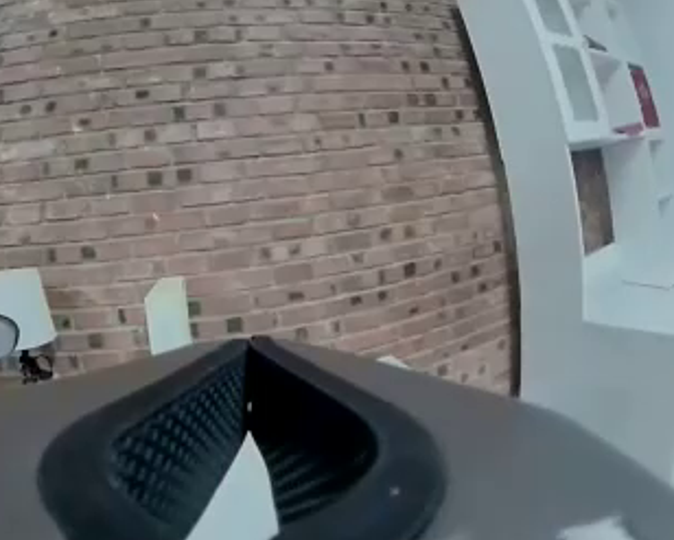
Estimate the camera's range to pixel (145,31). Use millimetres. 646
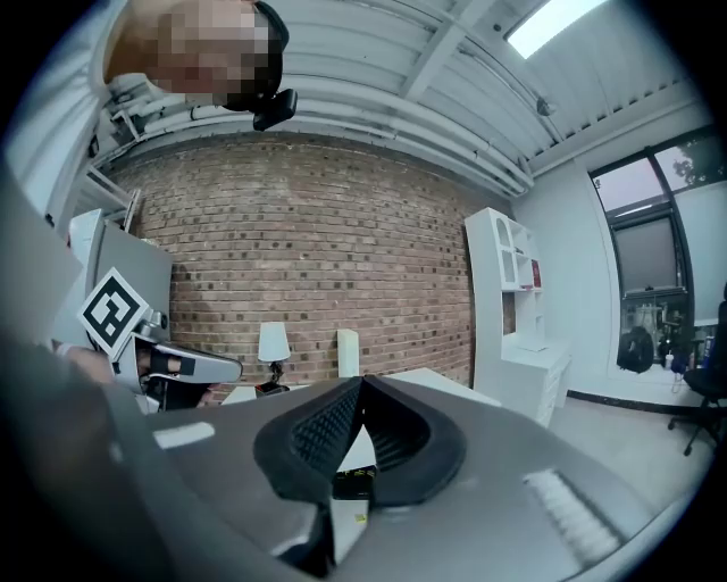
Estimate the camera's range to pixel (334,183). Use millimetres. 1054
